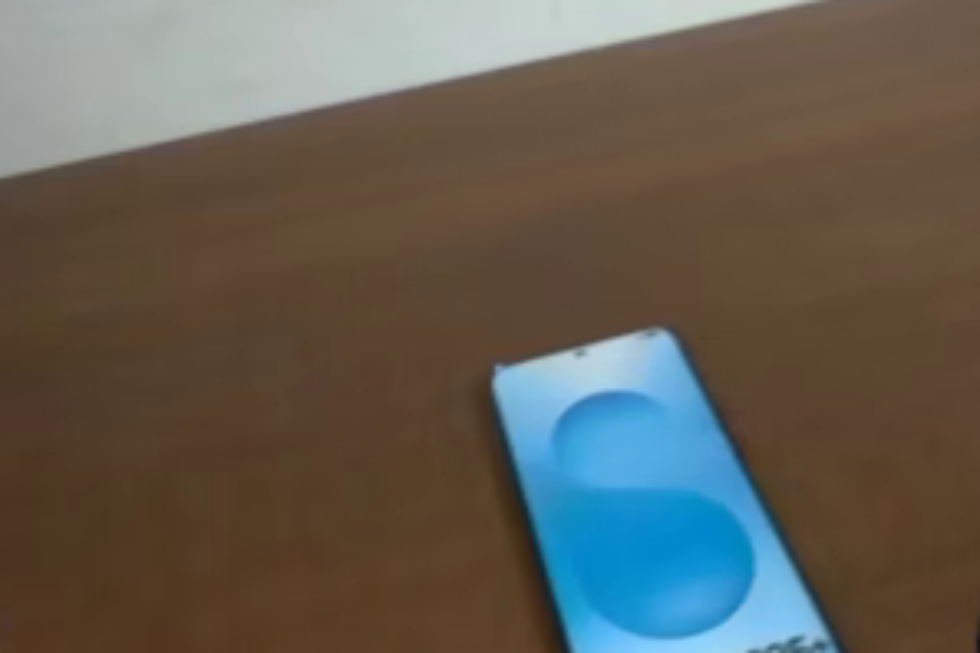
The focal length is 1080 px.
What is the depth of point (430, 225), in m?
0.51
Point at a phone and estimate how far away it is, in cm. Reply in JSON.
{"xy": [697, 634], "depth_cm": 31.4}
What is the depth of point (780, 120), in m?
0.54
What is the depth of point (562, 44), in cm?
63.3
